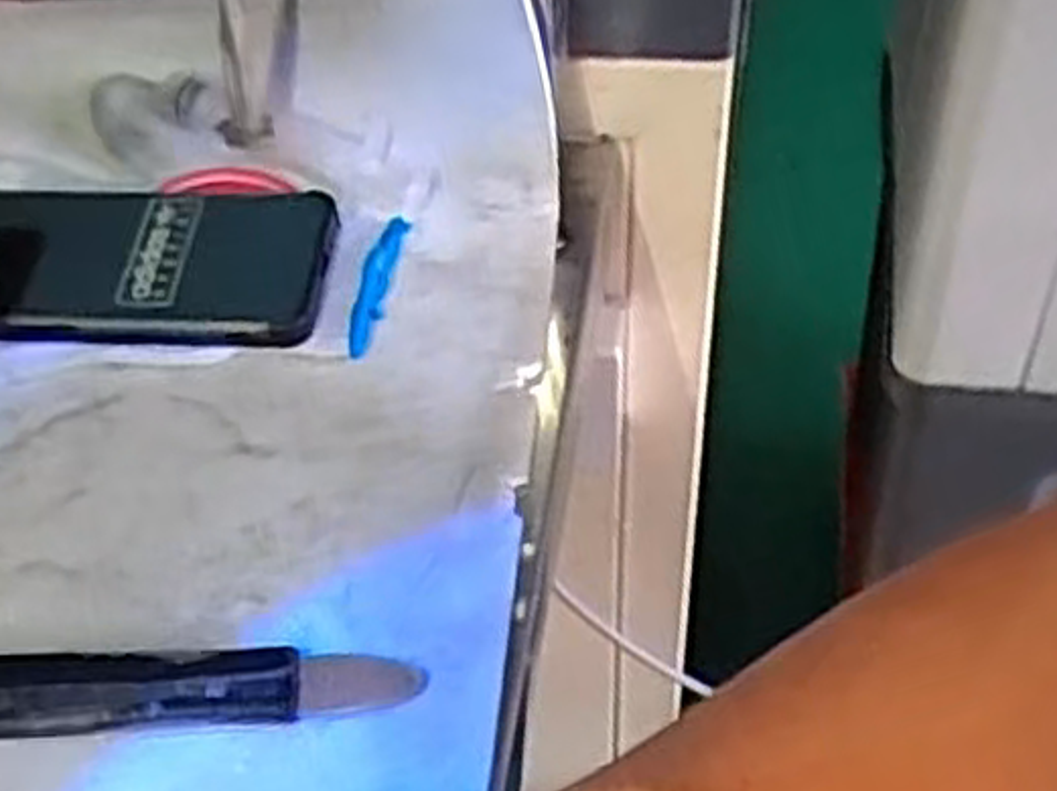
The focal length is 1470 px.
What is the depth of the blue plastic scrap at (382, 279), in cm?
56.9
